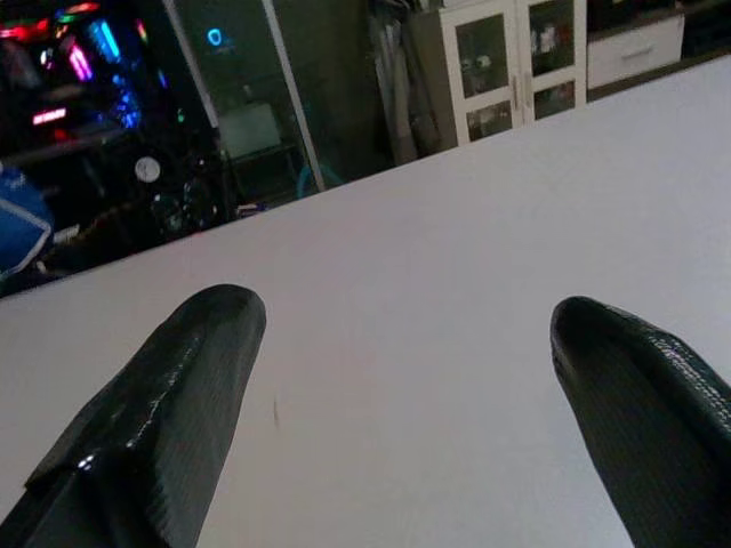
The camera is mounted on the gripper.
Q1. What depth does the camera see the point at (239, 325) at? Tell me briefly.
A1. Close to 8.9 centimetres.

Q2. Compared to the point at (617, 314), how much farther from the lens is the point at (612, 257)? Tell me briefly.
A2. 24.5 centimetres, approximately.

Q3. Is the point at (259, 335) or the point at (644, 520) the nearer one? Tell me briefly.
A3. The point at (644, 520), I think.

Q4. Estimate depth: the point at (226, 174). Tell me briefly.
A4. It's 110.5 centimetres away.

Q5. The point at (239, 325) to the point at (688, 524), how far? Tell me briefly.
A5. 7.7 centimetres

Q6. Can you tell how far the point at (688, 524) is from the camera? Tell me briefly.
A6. Somewhere near 6.4 centimetres.

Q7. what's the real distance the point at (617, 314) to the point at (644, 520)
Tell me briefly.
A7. I'd say 3.3 centimetres.

